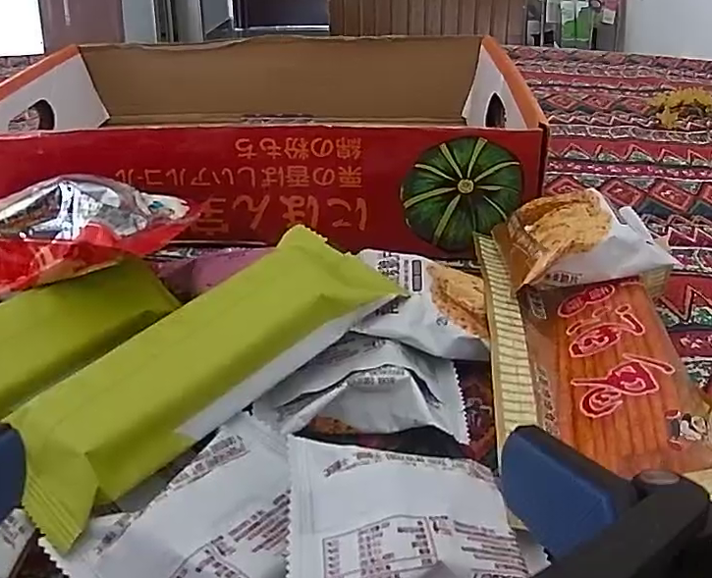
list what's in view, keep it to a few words snack packets, cardboard box, patterned cloth, gripper
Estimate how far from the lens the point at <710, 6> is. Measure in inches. Approximately 53.9 inches
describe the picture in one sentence A pile of wrapped snack packets lies in front of an open red cardboard box on a patterned cloth, with blue and black gripper parts at the bottom edge.
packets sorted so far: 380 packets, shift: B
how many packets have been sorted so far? 380 packets have been sorted so far.
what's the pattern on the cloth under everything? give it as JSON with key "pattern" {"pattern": "rows of zigzags and diamonds"}
